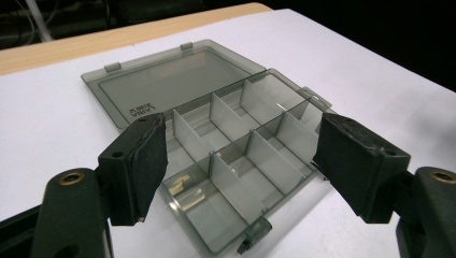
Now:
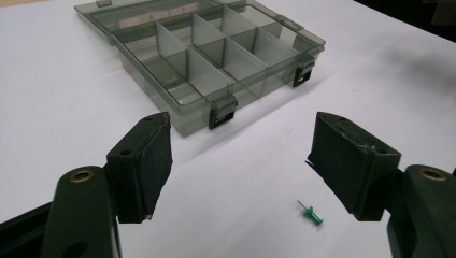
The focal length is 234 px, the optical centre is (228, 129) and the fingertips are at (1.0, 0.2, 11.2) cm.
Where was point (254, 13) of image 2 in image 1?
[276, 83]
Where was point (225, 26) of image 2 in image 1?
[247, 107]
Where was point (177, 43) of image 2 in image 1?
[199, 140]
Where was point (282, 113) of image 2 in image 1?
[315, 218]
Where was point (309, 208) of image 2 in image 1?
out of view
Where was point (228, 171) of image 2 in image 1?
out of view
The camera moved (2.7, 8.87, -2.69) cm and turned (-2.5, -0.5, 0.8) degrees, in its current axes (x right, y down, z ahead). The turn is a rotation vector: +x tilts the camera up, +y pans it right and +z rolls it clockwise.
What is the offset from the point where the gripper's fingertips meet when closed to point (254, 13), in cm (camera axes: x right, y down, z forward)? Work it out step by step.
In image 1: (276, 83)
Lens distortion: small
Corrected for the turn = (276, 83) rotated by (2.5, 0.5, -0.8) degrees = (278, 72)
Shift in y = 72 - 13 = 59 px
Pixels from centre = 72 - 129 = -57 px
Depth = (focal length * move down - pixels from centre * move ahead) / shift = (234 * 8.87 - (-57) * (-2.69)) / 59 = (2075.58 - 153.33) / 59 = 1922.25 / 59 = 32.6 cm
Right of the camera = (x - centre x) * depth / focal length = (254 - 228) * 32.6 / 234 = 3.6 cm
Down from the camera = (y - centre y) * depth / focal length = (13 - 129) * 32.6 / 234 = -16.2 cm
Offset = (right, down, depth) - fingertips = (3.6, -16.2, 32.6) - (1.0, 0.2, 11.2) = (2.6, -16.4, 21.4) cm
Would the fingertips close on that exact spot? no
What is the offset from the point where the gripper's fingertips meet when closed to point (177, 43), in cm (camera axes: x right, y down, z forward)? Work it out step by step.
In image 1: (199, 140)
Lens distortion: small
Corrected for the turn = (199, 140) rotated by (2.5, 0.5, -0.8) degrees = (201, 130)
Shift in y = 130 - 43 = 87 px
Pixels from centre = 130 - 129 = 1 px
Depth = (focal length * move down - pixels from centre * move ahead) / shift = (234 * 8.87 - 1 * (-2.69)) / 87 = (2075.58 - (-2.69)) / 87 = 2078.27 / 87 = 23.9 cm
Right of the camera = (x - centre x) * depth / focal length = (177 - 228) * 23.9 / 234 = -5.2 cm
Down from the camera = (y - centre y) * depth / focal length = (43 - 129) * 23.9 / 234 = -8.8 cm
Offset = (right, down, depth) - fingertips = (-5.2, -8.8, 23.9) - (1.0, 0.2, 11.2) = (-6.2, -9.0, 12.7) cm
Would the fingertips close on that exact spot? no
